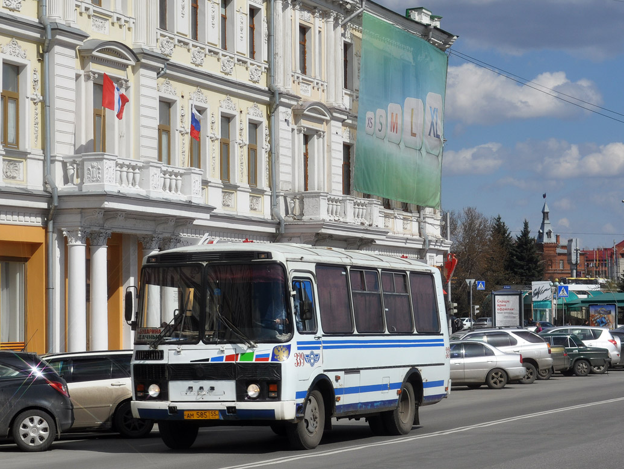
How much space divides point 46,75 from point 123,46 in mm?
2749

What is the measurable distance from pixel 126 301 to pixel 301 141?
21.7m

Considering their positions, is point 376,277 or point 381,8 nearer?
point 376,277

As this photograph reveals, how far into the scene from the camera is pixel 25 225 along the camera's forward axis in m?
24.2

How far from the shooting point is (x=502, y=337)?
30.8 metres

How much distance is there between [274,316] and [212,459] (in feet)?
6.55

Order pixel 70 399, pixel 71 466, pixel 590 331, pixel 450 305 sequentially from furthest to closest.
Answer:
pixel 590 331
pixel 450 305
pixel 70 399
pixel 71 466

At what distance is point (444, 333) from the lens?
18597 millimetres

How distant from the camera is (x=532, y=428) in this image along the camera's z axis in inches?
654

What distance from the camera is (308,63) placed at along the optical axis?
1421 inches

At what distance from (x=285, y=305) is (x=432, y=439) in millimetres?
3327

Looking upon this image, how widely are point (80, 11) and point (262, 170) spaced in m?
9.56

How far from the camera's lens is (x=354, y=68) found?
128 ft

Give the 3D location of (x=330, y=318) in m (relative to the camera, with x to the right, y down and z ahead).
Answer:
(0.26, 1.19, 14.94)

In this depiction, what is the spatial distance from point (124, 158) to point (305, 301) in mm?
12041

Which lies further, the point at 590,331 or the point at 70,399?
the point at 590,331

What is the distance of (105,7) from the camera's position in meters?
26.6

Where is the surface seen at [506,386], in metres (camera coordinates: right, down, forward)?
(5.73, 4.45, 30.89)

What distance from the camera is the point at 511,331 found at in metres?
31.2

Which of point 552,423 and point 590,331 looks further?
point 590,331

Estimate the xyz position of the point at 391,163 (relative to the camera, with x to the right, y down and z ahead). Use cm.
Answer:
(301, -270, 3984)

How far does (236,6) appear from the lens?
32.1 m

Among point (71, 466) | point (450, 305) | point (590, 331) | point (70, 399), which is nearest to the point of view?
point (71, 466)
